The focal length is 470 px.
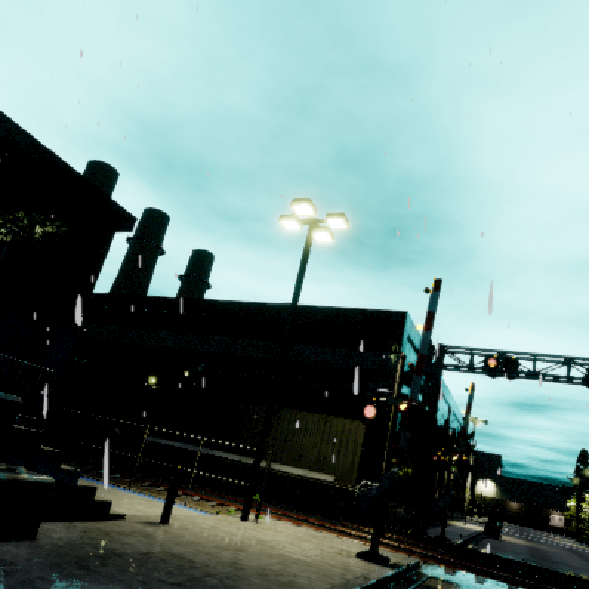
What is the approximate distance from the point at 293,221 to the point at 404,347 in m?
12.2

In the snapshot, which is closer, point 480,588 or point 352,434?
point 480,588

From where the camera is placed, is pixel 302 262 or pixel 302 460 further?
pixel 302 460

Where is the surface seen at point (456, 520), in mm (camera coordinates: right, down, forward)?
(18145, 25265, 51069)

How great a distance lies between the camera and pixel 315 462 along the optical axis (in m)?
19.9

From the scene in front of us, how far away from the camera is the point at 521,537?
1911 inches

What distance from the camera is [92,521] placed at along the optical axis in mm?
8874

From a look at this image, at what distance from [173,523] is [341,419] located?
10.7 m

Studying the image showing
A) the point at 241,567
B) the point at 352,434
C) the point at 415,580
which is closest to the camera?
the point at 241,567

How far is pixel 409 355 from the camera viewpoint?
27.8 meters

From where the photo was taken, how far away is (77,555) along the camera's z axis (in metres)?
6.42

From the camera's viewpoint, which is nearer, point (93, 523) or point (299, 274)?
point (93, 523)

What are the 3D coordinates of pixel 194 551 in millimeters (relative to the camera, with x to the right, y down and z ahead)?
(-1717, 4509, 8180)

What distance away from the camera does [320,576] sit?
827 centimetres

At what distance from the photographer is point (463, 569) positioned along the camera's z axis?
1264cm

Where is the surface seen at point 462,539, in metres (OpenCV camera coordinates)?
(8.88, 12.94, 24.06)

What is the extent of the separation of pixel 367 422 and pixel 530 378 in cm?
1273

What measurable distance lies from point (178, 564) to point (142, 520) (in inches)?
138

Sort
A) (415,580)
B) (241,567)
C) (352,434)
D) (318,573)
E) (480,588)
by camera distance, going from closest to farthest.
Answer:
(241,567) < (318,573) < (415,580) < (480,588) < (352,434)

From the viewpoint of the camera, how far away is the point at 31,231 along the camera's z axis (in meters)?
18.4

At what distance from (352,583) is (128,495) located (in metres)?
8.88

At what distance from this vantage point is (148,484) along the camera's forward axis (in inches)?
689

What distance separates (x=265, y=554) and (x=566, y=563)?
27.0 meters
